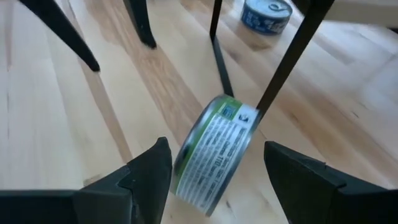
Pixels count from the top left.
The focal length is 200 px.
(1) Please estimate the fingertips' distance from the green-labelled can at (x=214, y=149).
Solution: 0.004m
